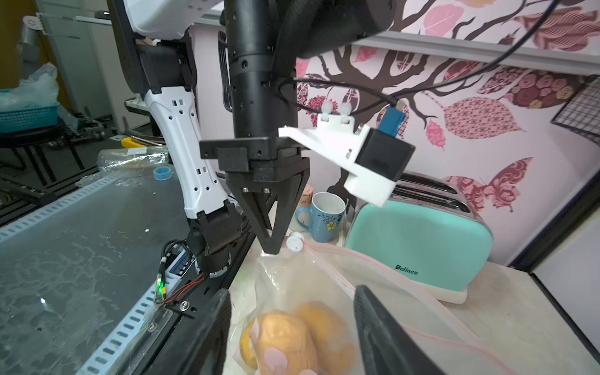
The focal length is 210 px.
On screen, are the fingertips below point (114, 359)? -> No.
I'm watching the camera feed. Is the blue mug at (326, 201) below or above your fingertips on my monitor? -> In the image, the blue mug at (326, 201) is above the fingertips.
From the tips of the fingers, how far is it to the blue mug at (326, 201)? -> The fingertips are 18 in from the blue mug.
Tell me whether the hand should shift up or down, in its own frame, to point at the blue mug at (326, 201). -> Go down.
